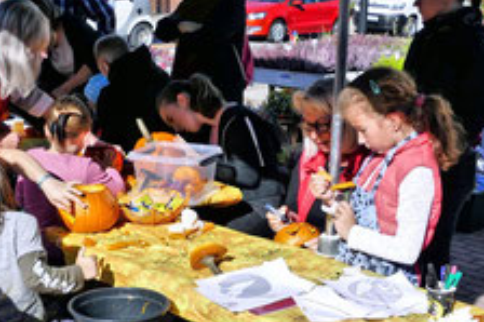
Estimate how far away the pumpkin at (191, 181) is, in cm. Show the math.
Edge pixels: (179, 167), (199, 192)
Real size ≈ 16.5 cm
Size in pixels = √((199 − 179)² + (192 − 167)²) = 32 px
Focal length ≈ 770 px
Distance from the camera = focal length × real size / size in pixels = 770 × 16.5 / 32 = 397.0 cm
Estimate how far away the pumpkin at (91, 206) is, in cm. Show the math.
Edge pixels: (58, 210), (121, 211)
Real size ≈ 28.5 cm
Size in pixels = √((121 − 58)² + (211 − 210)²) = 63 px
Distance from the camera = focal length × real size / size in pixels = 770 × 28.5 / 63 = 348.3 cm
